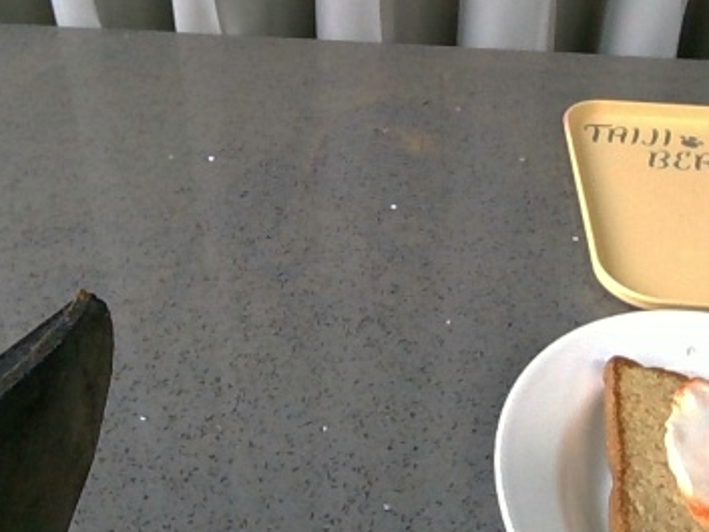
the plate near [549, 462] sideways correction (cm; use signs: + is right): 7.2
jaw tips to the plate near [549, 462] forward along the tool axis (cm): 14.6
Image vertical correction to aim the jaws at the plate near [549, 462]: down
